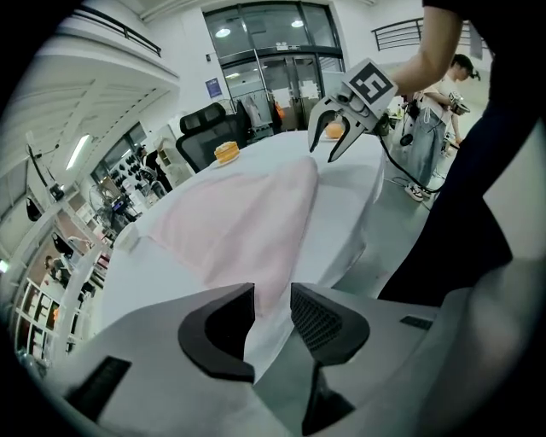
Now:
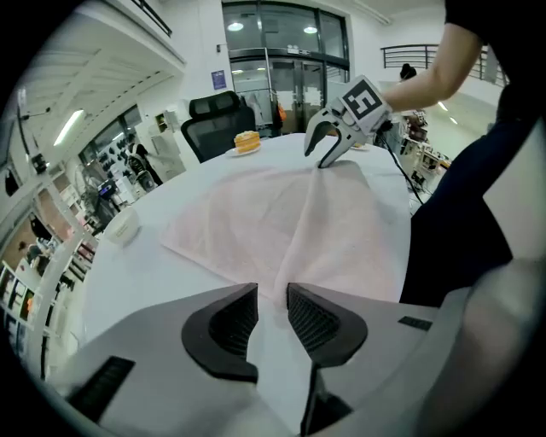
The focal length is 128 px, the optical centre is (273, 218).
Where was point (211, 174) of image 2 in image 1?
[193, 188]
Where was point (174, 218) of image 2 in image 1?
[161, 228]
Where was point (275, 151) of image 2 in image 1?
[251, 157]
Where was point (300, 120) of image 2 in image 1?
[300, 115]
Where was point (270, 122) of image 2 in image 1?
[270, 121]
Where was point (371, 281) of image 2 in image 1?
[267, 282]
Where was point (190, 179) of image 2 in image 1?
[179, 194]
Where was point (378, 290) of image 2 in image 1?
[271, 292]
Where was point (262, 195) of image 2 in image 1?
[217, 204]
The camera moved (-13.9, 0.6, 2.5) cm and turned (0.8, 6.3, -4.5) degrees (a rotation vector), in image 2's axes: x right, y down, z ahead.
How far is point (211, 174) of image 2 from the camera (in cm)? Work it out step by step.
In image 1: (193, 188)
Lens distortion: too large to triangulate
Estimated depth ≈ 37.3 cm
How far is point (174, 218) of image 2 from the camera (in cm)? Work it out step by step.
In image 1: (161, 228)
Lens distortion: too large to triangulate
Estimated depth ≈ 23.3 cm
